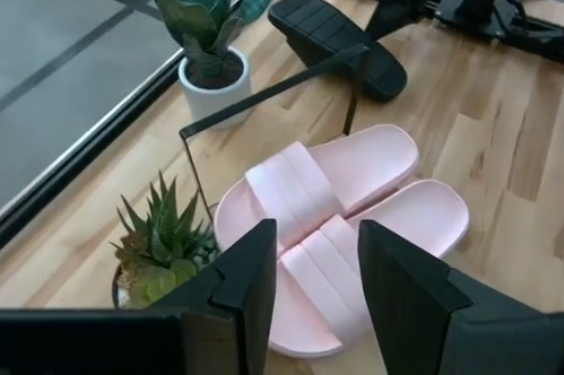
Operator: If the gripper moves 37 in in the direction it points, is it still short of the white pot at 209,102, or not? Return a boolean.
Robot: False
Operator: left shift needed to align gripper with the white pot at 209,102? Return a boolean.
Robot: True
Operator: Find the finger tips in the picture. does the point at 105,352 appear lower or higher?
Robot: Lower.
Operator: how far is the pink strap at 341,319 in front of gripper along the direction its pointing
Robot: 0.160 m.
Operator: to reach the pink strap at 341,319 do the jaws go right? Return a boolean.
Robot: True
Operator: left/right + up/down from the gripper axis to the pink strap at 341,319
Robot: Right: 0.034 m and down: 0.171 m.
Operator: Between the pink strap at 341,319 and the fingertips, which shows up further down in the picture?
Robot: The pink strap at 341,319.
